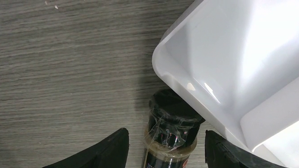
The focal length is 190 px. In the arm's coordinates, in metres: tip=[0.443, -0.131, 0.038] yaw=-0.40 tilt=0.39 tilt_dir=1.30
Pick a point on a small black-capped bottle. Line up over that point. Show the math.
Small black-capped bottle: at (169, 154)
Going straight down, the gripper lands at: (166, 131)
Error right in the image ~ 0.004 m
Error up in the image ~ -0.004 m
Image right, in the arm's axes = (cos(yaw), sin(yaw)) = (cos(-0.40), sin(-0.40)) = (0.921, -0.389)
Image up, in the arm's axes = (-sin(yaw), cos(yaw)) = (0.389, 0.921)
Move = error right * image right + error up * image up = 0.004 * (0.921, -0.389) + (-0.004) * (0.389, 0.921) = (0.002, -0.005) m
Target = tip + move = (0.443, -0.131) + (0.002, -0.005) = (0.445, -0.136) m
Length of the move = sqrt(0.002**2 + (-0.005)**2) = 0.005 m
Lined up already (within 0.02 m)? 0.005 < 0.02, so yes
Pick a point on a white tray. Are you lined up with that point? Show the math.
White tray: at (177, 72)
Going straight down, the gripper lands at: (166, 131)
Error right in the image ~ 0.008 m
Error up in the image ~ 0.051 m
Image right, in the arm's axes = (cos(yaw), sin(yaw)) = (cos(-0.40), sin(-0.40)) = (0.921, -0.389)
Image up, in the arm's axes = (-sin(yaw), cos(yaw)) = (0.389, 0.921)
Move = error right * image right + error up * image up = 0.008 * (0.921, -0.389) + 0.051 * (0.389, 0.921) = (0.027, 0.044) m
Target = tip + move = (0.443, -0.131) + (0.027, 0.044) = (0.470, -0.087) m
Length of the move = sqrt(0.027**2 + 0.044**2) = 0.052 m
Lined up (within 0.02 m)? 0.052 >= 0.02, so no
